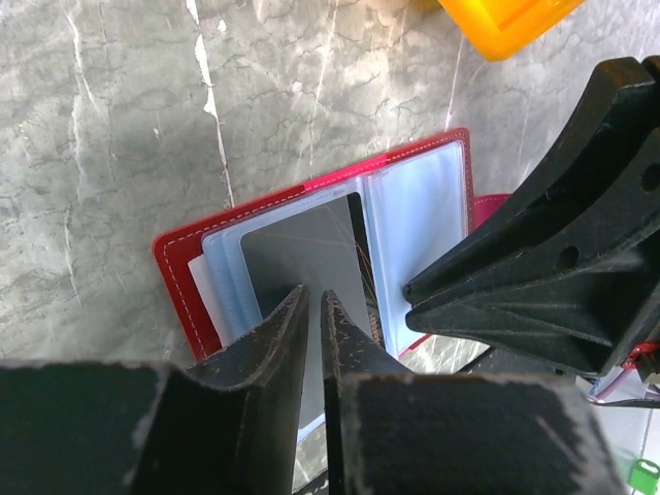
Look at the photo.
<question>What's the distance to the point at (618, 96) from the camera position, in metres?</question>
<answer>0.12</answer>
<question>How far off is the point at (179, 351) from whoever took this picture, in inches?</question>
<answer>5</answer>
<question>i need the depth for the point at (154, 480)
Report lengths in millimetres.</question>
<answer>36</answer>
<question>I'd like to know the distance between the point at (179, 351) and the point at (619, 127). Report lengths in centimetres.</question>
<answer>16</answer>
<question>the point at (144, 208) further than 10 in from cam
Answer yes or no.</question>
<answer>no</answer>
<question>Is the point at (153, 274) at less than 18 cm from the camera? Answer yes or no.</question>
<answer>yes</answer>
